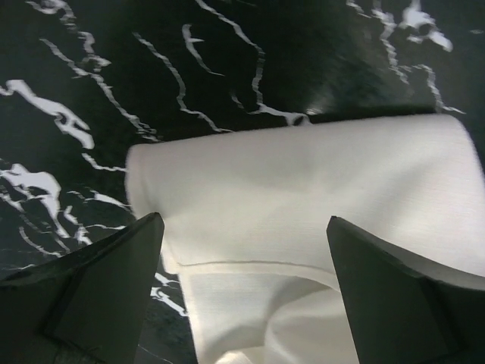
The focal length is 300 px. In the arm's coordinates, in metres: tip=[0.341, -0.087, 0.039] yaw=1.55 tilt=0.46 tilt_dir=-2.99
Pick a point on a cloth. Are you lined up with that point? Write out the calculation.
Cloth: at (246, 201)
Where the gripper would land: (246, 201)
Error right in the picture ≈ 0.000 m
Error up in the picture ≈ 0.000 m
Picture right, in the arm's axes = (cos(yaw), sin(yaw)) = (cos(1.55), sin(1.55)) = (0.021, 1.000)
Picture up, in the arm's axes = (-sin(yaw), cos(yaw)) = (-1.000, 0.021)
Move = error right · picture right + error up · picture up = 0.000 · (0.021, 1.000) + 0.000 · (-1.000, 0.021) = (0.000, 0.000) m
Goal = tip + move = (0.341, -0.087) + (0.000, 0.000) = (0.341, -0.087) m
Distance to move = √(0.000² + 0.000²) = 0.000 m
Lined up (within 0.02 m)? 0.000 < 0.02, so yes
